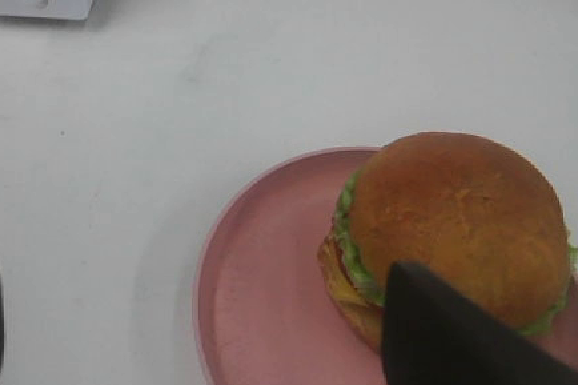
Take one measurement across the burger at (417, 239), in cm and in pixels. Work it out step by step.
Physical size ≈ 12.6 cm
Endpoints: (320, 248), (567, 226)
Size in pixels = √((567 − 320)² + (248 − 226)²) = 248 px
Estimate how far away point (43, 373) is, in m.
0.357
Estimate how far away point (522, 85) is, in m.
0.495
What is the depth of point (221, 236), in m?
0.384
